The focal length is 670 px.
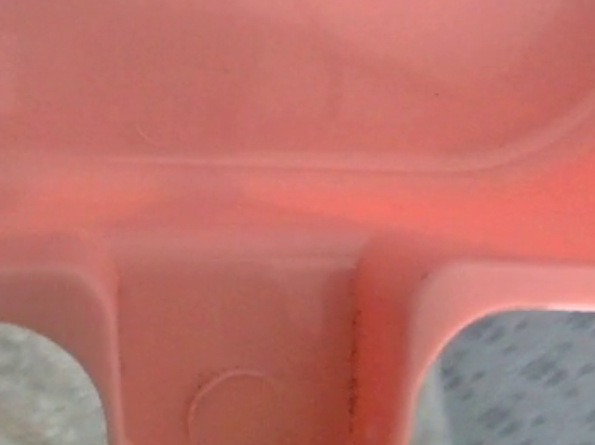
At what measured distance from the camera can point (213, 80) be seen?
80 millimetres

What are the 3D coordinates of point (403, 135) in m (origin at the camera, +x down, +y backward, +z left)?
(-0.011, -0.083, -0.013)

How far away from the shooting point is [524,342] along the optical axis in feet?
2.73

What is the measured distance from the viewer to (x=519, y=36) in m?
0.09

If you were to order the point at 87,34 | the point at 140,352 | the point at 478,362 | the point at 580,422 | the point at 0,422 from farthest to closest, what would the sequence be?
the point at 478,362, the point at 580,422, the point at 0,422, the point at 87,34, the point at 140,352

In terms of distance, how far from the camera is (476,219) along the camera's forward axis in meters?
0.07

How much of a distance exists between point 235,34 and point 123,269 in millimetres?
38

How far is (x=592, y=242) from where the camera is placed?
64mm

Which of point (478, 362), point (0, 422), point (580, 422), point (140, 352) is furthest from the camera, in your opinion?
point (478, 362)

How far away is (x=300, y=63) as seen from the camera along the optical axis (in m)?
0.08

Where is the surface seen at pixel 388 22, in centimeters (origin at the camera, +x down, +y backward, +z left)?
(-2.4, -8.2, -1.1)

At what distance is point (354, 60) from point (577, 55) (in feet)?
0.09

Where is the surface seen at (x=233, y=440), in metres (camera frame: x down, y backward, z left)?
(0.019, -0.056, 0.005)

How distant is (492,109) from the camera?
84mm

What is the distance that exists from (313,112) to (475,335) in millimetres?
831

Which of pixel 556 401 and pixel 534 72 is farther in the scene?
pixel 556 401

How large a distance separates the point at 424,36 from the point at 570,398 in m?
0.81

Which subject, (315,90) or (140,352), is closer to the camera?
(140,352)

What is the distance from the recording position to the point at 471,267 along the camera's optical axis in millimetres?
55

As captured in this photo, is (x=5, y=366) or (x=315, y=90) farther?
(x=5, y=366)

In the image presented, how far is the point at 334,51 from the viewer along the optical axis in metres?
0.08

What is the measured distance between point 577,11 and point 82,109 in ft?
0.20

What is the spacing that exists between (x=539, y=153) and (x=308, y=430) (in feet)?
0.15
